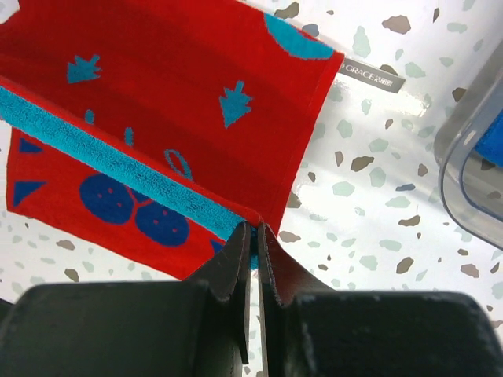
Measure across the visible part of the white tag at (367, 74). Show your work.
Actual span ≈ 5.0 cm
Endpoints: (342, 64), (401, 87)
Span in the image = √((401 - 342)² + (87 - 64)²) = 63 px
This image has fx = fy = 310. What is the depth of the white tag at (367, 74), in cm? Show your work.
Depth = focal length × actual span / span in the image = 310 × 5.0 / 63 = 24.6 cm
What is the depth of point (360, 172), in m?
0.271
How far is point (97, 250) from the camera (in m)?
0.328
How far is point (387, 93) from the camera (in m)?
0.246
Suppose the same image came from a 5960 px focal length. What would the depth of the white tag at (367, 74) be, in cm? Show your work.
Depth = focal length × actual span / span in the image = 5960 × 5.0 / 63 = 473.0 cm
